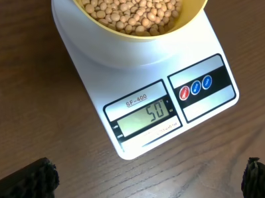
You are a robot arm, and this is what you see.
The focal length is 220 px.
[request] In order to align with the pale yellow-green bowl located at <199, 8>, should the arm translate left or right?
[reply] right
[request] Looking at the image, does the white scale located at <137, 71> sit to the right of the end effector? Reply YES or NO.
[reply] NO
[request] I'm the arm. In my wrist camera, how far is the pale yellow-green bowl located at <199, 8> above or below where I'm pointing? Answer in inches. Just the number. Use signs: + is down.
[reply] -2.4
